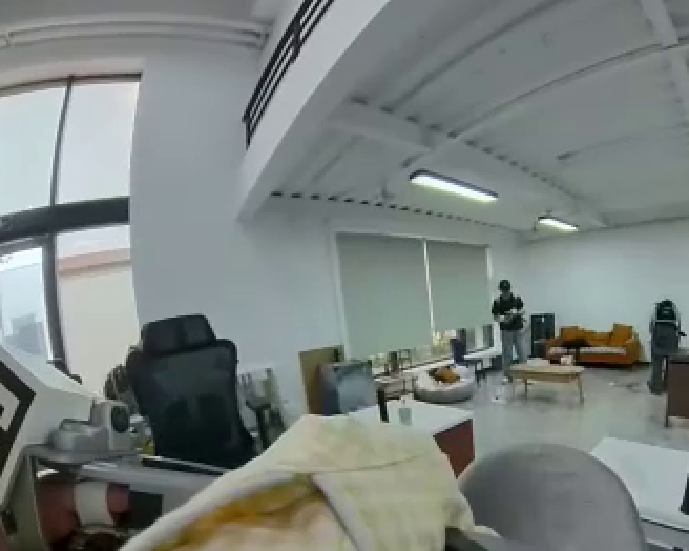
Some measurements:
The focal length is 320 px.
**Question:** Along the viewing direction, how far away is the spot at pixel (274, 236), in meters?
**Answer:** ~4.04 metres

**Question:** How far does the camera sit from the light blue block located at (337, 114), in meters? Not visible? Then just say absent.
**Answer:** absent

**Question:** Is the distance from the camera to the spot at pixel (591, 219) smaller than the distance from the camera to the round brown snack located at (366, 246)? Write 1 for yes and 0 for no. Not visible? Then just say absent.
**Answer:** absent

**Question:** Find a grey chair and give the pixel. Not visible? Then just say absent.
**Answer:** (561, 503)

